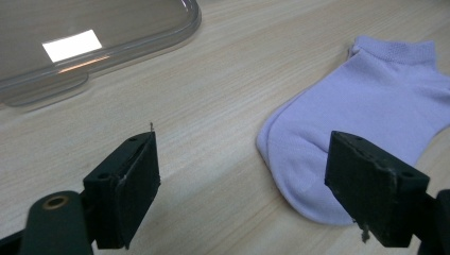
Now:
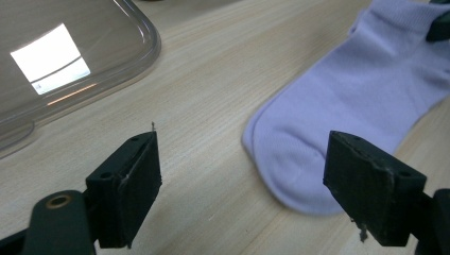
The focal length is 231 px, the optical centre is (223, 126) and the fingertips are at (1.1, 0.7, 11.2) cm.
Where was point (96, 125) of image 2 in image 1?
[140, 82]
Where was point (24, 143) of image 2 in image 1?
[78, 91]
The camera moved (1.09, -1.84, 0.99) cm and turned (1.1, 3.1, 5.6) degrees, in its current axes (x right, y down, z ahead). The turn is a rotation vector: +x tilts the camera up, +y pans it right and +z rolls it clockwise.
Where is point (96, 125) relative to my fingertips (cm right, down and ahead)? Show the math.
Same point in image 1: (140, 82)
Lens distortion: small
Without the rotation = (140, 82) rotated by (-1.1, -3.1, -5.6) degrees = (122, 95)
Disparity in y = 95 - 125 = -30 px
Pixels from centre = 95 - 126 = -31 px
Depth = (focal length * move down - pixels from centre * move ahead) / disparity = (231 * (-1.84) - (-31) * 0.99) / (-30) = (-425.04 - (-30.69)) / (-30) = -394.35 / (-30) = 13.1 cm
Right of the camera = (x - centre x) * depth / focal length = (96 - 223) * 13.1 / 231 = -7.2 cm
Down from the camera = (y - centre y) * depth / focal length = (125 - 126) * 13.1 / 231 = -0.1 cm
From the fingertips = (right, down, depth) - fingertips = (-7.2, -0.1, 13.1) - (1.1, 0.7, 11.2) = (-8.3, -0.8, 1.9) cm
Would closing now pinch that exact spot? no
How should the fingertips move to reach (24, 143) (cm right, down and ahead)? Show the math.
Same point in image 1: (78, 91)
Lens distortion: small
Without the rotation = (78, 91) rotated by (-1.1, -3.1, -5.6) degrees = (58, 110)
Disparity in x = 58 - 24 = 34 px
Pixels from centre = 58 - 223 = -165 px
Depth = (focal length * move right - pixels from centre * move ahead) / disparity = (231 * 1.09 - (-165) * 0.99) / 34 = (251.79 - (-163.35)) / 34 = 415.14 / 34 = 12.2 cm
Right of the camera ≈ -10.7 cm
Down from the camera ≈ 0.9 cm
From the fingertips = (right, down, depth) - fingertips = (-10.7, 0.9, 12.2) - (1.1, 0.7, 11.2) = (-11.8, 0.2, 1.0) cm
Would closing now pinch that exact spot? no
